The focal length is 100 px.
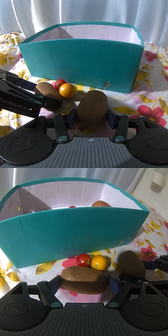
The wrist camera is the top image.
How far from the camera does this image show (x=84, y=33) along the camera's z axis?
327 millimetres

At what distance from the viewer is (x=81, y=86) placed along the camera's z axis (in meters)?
0.215

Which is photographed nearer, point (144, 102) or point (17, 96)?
point (17, 96)

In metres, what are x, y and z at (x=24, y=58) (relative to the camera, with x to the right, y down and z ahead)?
(-0.165, -0.072, 0.223)

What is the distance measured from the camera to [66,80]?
0.223 meters

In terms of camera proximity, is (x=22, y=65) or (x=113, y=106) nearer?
(x=113, y=106)

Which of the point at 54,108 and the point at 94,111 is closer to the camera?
the point at 94,111

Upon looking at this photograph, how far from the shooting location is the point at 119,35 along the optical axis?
0.944 ft

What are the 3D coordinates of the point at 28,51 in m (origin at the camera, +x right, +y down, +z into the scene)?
(-0.136, -0.079, 0.199)

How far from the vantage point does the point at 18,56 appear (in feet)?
1.284

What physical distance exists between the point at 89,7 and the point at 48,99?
0.414 meters

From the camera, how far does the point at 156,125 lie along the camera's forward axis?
0.059 metres

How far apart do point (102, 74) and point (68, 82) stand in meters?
0.089

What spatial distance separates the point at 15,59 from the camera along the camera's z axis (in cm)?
38.1

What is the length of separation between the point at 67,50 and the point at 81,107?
0.101 metres

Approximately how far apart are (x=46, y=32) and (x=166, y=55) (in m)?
0.509

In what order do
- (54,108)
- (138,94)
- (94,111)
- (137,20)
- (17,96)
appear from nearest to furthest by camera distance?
(17,96), (94,111), (54,108), (138,94), (137,20)

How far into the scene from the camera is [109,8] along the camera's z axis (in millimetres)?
315

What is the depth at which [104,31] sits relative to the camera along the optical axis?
11.70 inches

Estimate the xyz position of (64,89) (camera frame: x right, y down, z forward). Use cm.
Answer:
(-3.7, 1.0, 18.0)

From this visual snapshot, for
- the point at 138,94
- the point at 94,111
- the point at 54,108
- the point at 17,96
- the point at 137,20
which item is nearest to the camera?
the point at 17,96

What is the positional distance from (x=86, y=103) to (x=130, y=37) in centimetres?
28.3

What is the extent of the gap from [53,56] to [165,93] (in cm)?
26.9
